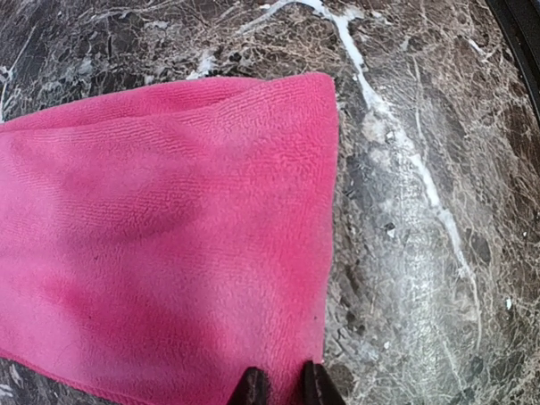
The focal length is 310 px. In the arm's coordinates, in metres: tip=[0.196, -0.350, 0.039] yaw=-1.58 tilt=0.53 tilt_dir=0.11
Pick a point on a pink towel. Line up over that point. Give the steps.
Pink towel: at (165, 209)
Where the gripper would land: (285, 377)
Offset right in the image ≈ -0.047 m
Offset up in the image ≈ 0.059 m
Image right, in the arm's axes = (cos(yaw), sin(yaw)) = (cos(-1.58), sin(-1.58)) = (-0.009, -1.000)
Image up, in the arm's axes = (-sin(yaw), cos(yaw)) = (1.000, -0.009)
Move = offset right × image right + offset up × image up = -0.047 × (-0.009, -1.000) + 0.059 × (1.000, -0.009) = (0.059, 0.046) m
Target = tip + move = (0.196, -0.350) + (0.059, 0.046) = (0.255, -0.304) m
Length of the move = √(0.059² + 0.046²) = 0.075 m
Lined up already (within 0.02 m)? 0.075 ≥ 0.02, so no
